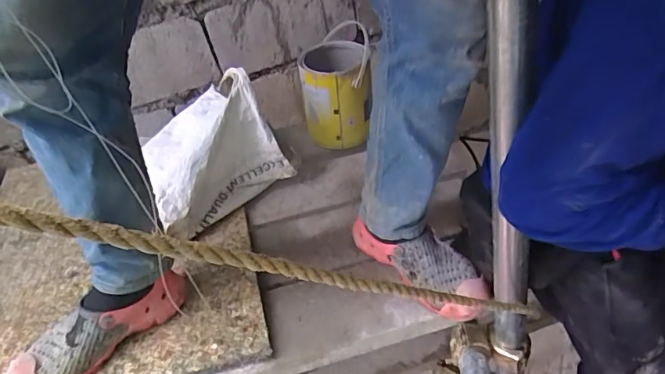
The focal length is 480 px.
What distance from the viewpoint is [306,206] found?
101.7cm

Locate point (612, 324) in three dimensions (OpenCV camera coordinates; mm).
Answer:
(389, 191, 671)

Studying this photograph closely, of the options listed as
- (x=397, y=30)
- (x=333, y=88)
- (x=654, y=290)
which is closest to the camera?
(x=397, y=30)

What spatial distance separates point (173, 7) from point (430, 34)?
2.698 feet

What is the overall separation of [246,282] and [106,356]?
24.1cm

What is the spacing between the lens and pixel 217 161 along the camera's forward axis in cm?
94.1

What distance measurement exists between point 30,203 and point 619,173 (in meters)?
1.108

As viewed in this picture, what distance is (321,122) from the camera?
1.114 meters

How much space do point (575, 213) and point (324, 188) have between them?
636mm

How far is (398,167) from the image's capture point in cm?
72.8

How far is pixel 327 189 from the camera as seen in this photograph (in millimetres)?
1047

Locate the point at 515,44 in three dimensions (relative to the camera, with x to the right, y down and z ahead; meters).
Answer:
(0.178, -0.138, 0.470)

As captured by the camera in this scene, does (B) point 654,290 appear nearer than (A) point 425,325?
Yes

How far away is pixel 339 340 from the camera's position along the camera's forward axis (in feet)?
2.514

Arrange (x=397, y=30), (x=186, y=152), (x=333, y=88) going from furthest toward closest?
(x=333, y=88), (x=186, y=152), (x=397, y=30)

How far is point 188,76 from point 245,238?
0.564 m

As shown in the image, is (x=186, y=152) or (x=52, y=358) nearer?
(x=52, y=358)

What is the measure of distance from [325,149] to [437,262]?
45.3 cm

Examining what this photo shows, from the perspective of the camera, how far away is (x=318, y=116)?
3.628 ft

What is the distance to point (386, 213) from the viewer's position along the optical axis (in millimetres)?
770

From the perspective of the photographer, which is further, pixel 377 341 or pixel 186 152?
pixel 186 152

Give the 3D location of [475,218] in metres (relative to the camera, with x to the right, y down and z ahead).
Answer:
(0.229, 0.051, 0.775)

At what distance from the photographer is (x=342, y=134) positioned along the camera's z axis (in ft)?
3.665
